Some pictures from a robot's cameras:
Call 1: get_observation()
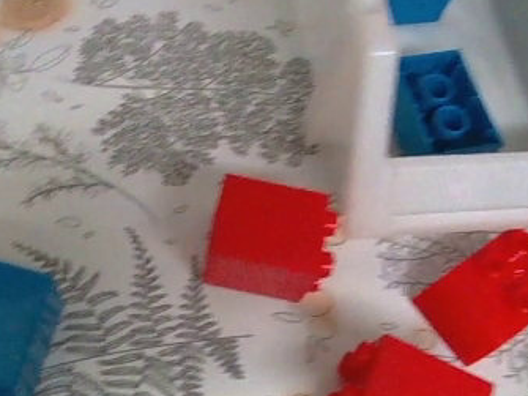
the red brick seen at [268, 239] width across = 4.2 cm
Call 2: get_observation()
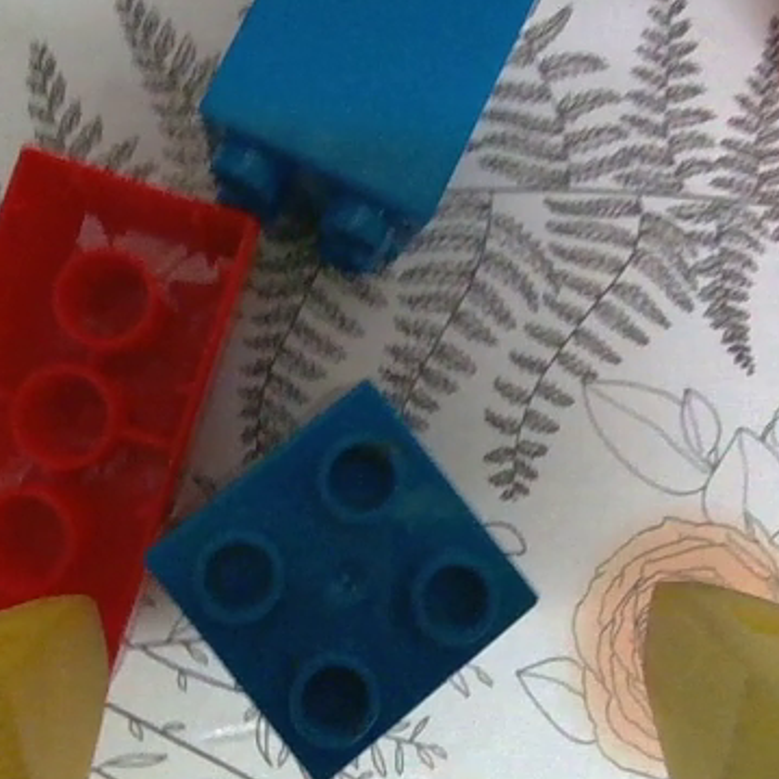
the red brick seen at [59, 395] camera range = 10.9 cm
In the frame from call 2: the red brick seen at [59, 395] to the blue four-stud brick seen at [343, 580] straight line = 4.5 cm
